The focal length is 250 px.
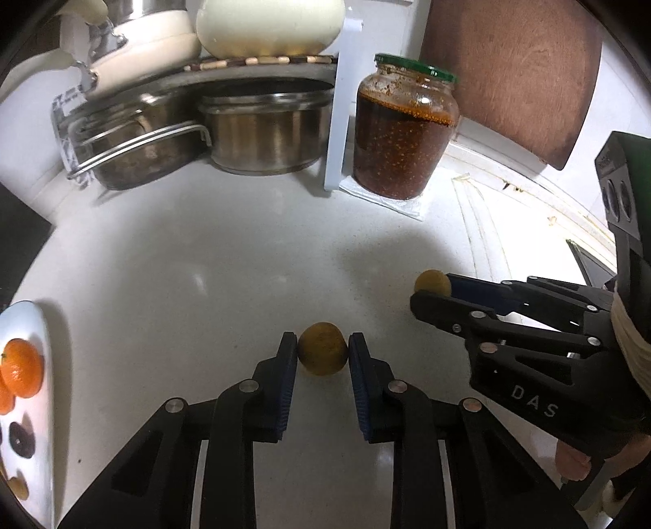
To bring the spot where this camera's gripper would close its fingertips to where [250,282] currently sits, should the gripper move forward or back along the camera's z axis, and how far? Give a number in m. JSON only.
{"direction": "forward", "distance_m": 0.040}

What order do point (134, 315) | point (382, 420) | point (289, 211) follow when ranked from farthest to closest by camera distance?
point (289, 211) > point (134, 315) > point (382, 420)

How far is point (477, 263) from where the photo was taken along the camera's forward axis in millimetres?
208

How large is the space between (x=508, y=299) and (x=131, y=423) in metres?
0.242

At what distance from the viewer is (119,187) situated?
0.230 m

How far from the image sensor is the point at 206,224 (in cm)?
20.3

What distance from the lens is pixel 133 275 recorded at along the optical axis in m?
0.162

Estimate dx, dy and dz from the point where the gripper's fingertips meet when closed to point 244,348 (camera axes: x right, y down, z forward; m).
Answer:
(-0.046, 0.009, 0.010)

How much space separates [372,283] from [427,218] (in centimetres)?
11.4

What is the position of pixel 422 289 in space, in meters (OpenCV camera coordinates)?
(0.061, 0.008, 0.143)

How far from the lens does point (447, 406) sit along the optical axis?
67mm

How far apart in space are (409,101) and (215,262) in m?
0.205

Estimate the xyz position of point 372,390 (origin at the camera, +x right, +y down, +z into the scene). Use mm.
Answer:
(17, 38, 76)

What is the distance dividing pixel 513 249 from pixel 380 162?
0.612 feet

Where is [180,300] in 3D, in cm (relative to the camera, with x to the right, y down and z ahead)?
(-9.9, 1.7, 15.4)

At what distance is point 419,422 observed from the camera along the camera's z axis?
5.7 cm

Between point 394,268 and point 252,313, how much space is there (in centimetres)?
11.1

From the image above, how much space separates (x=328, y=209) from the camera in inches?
9.00

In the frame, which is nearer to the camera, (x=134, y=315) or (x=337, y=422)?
(x=337, y=422)

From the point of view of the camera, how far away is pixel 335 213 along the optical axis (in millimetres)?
227

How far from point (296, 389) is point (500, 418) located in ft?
0.466

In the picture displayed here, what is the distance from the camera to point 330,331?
119 millimetres

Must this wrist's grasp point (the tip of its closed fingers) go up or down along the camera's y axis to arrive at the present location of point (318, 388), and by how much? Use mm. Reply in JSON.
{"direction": "down", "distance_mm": 29}

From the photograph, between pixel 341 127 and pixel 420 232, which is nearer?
pixel 341 127

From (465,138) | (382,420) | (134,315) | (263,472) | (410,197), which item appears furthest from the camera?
(465,138)

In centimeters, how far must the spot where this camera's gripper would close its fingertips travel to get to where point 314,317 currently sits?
3.0

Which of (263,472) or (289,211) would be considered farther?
(289,211)
